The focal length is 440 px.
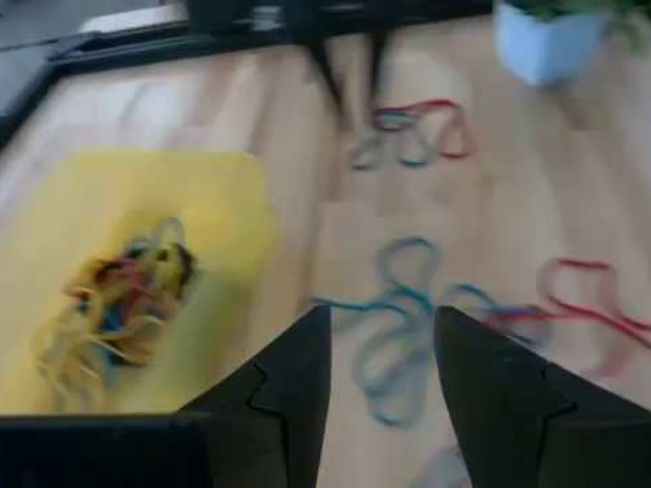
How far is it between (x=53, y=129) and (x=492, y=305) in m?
0.54

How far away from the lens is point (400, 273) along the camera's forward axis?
0.31 metres

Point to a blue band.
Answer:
(396,312)

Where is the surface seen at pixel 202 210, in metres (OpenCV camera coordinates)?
(-0.107, -0.029, 0.390)

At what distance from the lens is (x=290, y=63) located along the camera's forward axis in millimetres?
524

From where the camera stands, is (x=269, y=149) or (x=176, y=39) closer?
(x=269, y=149)

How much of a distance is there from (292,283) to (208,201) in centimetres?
11.6

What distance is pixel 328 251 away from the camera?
0.34 metres

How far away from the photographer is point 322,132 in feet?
1.41

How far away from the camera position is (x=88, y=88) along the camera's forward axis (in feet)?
1.93

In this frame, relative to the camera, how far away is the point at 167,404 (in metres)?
0.25

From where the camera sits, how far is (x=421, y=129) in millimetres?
402

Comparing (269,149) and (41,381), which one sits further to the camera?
(269,149)

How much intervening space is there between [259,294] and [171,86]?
0.35 m

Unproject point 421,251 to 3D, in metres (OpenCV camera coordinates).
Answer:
(0.070, 0.005, 0.318)

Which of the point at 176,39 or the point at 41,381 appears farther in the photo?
the point at 176,39

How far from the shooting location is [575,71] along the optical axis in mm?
399

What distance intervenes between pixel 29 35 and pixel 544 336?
3.73 m
